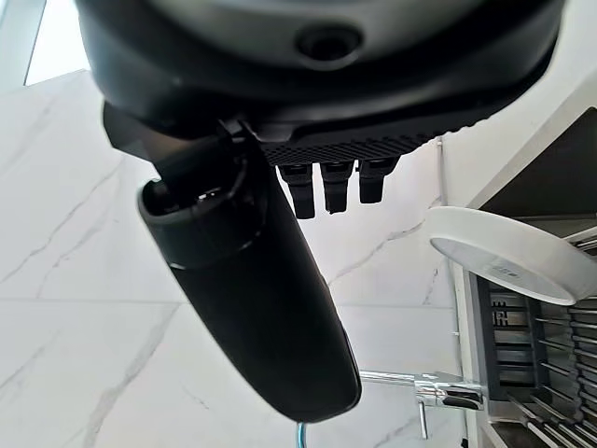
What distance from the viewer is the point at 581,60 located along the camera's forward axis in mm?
215

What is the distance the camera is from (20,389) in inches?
31.00

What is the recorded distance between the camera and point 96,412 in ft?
2.33

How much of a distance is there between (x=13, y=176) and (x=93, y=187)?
1.444ft

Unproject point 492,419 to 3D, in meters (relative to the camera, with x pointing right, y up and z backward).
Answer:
(0.273, -0.265, -0.396)

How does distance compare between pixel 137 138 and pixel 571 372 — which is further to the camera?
pixel 571 372

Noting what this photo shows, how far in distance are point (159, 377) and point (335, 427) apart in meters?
0.44

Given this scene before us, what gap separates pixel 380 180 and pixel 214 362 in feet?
2.16

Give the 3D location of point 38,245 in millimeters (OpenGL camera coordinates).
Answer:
(-860, -42, -912)

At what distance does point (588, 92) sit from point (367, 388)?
0.58m

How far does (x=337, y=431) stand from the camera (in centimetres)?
58.9

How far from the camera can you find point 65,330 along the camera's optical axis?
0.79 m

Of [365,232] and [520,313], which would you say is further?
[365,232]

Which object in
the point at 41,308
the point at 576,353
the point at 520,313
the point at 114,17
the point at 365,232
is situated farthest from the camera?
the point at 41,308

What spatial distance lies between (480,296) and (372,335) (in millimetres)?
250

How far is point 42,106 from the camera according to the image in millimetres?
1078

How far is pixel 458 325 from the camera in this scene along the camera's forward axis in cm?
56.3

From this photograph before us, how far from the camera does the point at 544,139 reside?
0.25 metres

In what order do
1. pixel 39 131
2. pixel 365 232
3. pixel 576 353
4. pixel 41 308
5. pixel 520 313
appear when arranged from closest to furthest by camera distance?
pixel 576 353
pixel 520 313
pixel 365 232
pixel 41 308
pixel 39 131

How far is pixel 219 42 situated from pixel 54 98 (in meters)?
1.47

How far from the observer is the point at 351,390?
7.3cm

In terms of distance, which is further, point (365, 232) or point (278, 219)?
point (365, 232)

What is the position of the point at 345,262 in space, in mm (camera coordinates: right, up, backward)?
(107, -69, -651)
